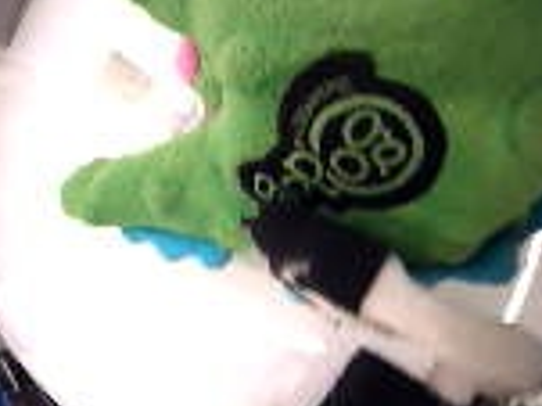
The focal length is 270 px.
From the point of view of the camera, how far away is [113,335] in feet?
0.453

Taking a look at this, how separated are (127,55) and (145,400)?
206 millimetres

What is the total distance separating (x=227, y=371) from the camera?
0.372 ft

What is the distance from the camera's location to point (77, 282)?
0.148 meters

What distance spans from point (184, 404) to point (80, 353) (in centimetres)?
9.6

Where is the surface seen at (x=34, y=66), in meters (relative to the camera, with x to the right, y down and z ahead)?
(-0.203, -0.121, 0.166)

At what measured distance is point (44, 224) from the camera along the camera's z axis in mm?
160

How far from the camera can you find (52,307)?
0.530ft

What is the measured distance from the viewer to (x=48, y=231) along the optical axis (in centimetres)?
15.9

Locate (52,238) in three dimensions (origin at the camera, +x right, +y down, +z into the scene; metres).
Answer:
(-0.156, 0.025, 0.157)

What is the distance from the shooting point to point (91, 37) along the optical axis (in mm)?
140

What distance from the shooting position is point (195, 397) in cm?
12.0

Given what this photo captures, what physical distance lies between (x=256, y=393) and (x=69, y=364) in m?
0.165

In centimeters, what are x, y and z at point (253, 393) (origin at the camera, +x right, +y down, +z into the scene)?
(-0.8, 9.0, 11.0)

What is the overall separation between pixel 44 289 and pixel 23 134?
0.130 m

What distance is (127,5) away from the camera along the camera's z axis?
13.0cm

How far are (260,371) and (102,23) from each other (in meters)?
0.222
